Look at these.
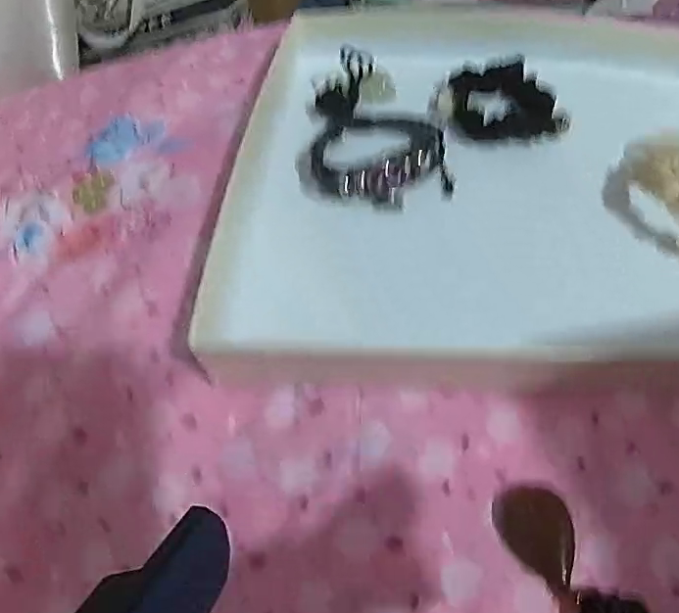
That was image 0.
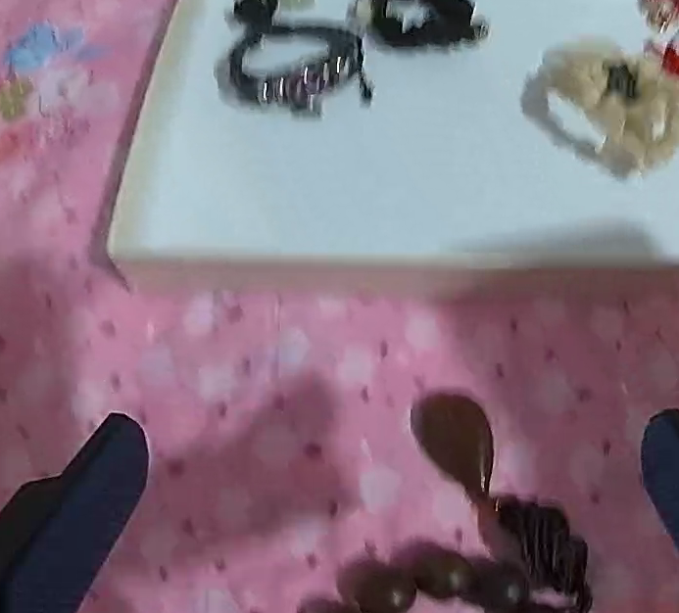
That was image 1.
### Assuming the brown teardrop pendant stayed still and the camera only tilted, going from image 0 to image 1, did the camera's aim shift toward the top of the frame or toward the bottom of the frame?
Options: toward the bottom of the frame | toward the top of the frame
toward the bottom of the frame

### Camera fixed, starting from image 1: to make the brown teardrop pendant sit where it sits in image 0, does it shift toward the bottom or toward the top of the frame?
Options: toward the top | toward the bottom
toward the bottom

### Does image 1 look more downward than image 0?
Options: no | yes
yes

